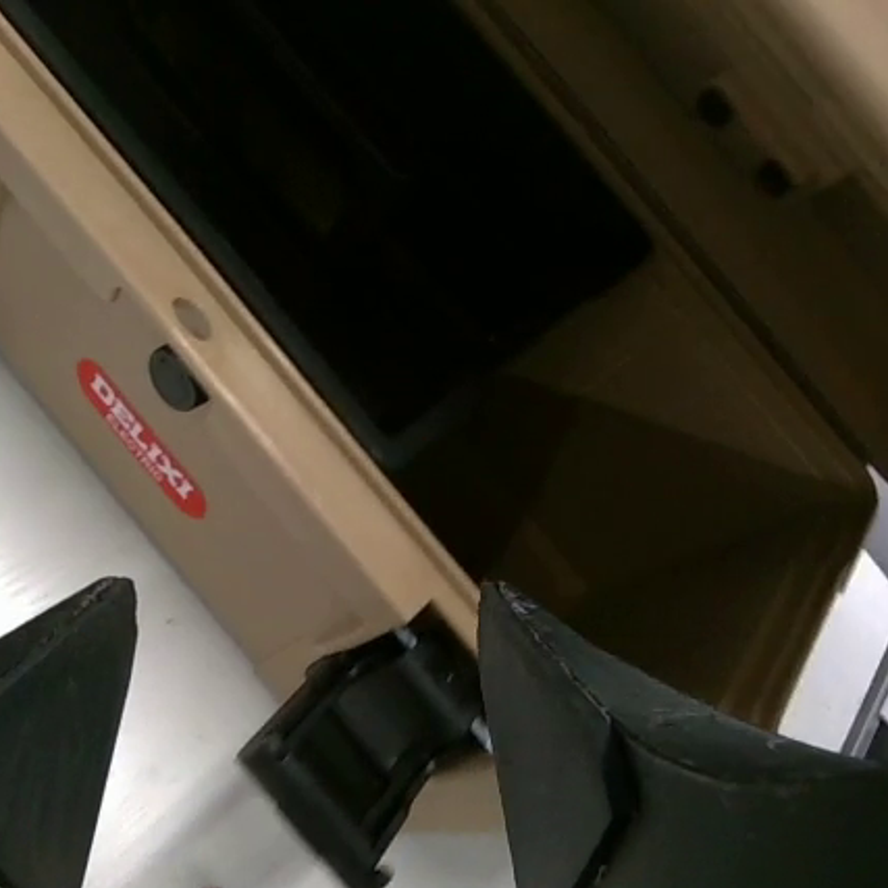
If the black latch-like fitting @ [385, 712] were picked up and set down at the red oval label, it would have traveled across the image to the left.
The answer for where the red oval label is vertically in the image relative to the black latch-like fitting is up.
